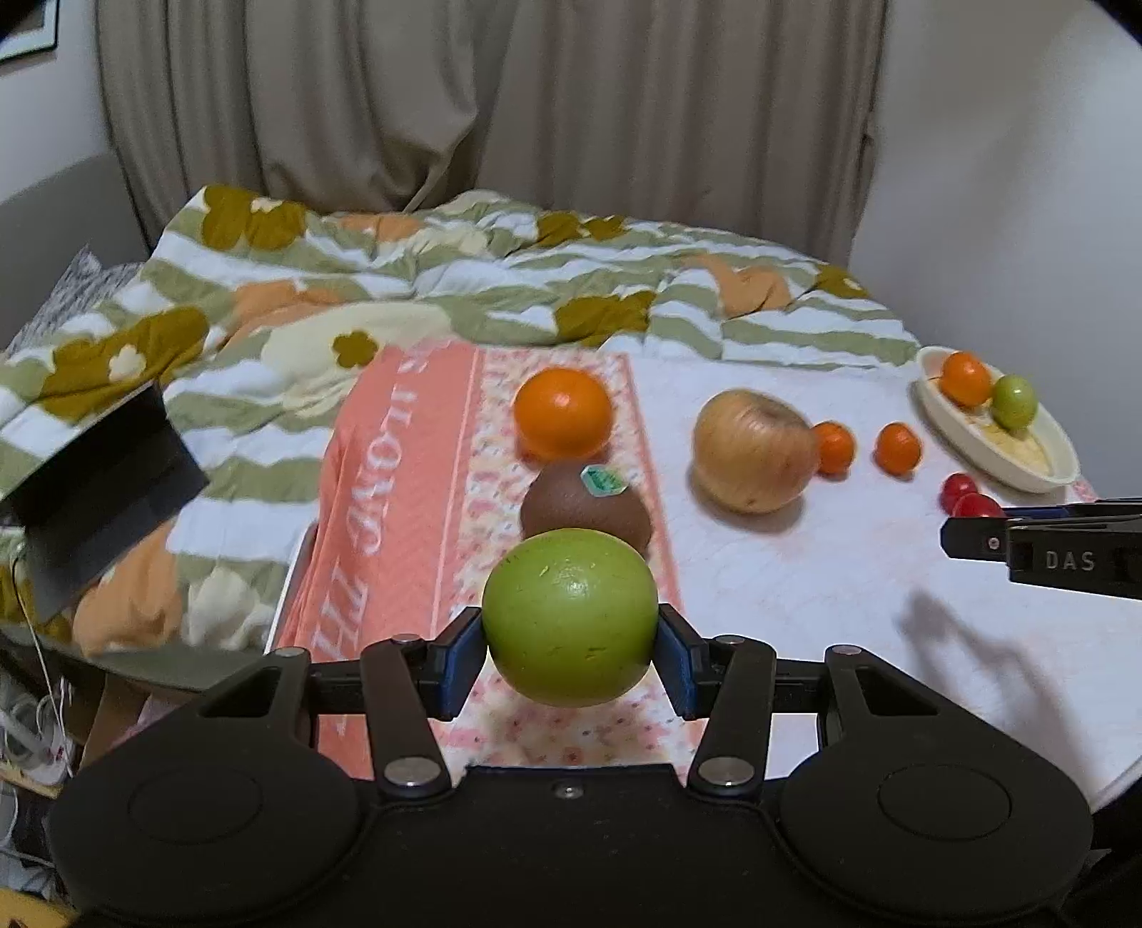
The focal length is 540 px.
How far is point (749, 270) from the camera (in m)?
1.032
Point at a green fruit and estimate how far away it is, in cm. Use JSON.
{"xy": [572, 597], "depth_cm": 12.5}
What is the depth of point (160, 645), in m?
0.455
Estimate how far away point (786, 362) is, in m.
0.813
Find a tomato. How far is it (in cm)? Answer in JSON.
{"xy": [957, 485], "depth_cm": 30.3}
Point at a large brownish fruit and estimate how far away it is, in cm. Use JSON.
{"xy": [755, 449], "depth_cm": 25.7}
